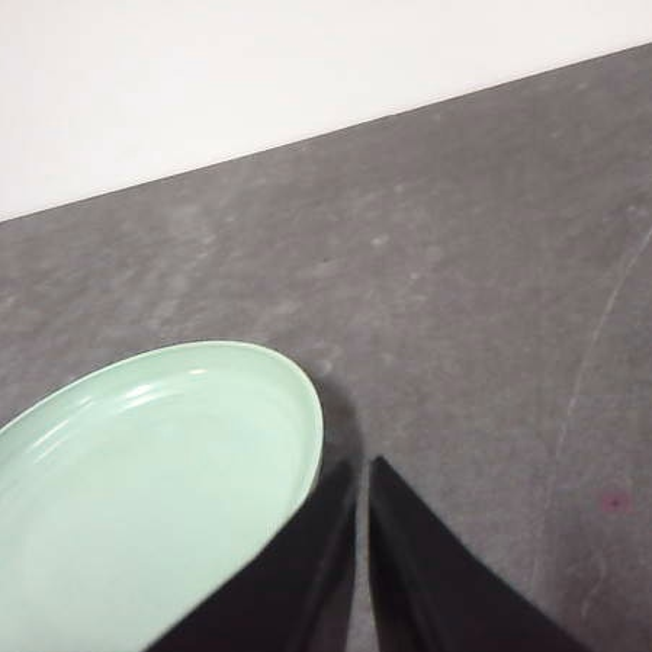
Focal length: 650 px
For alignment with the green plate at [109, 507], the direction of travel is left.
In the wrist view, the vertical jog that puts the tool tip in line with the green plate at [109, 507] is twelve centimetres down.
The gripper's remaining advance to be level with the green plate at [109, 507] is fifteen centimetres.
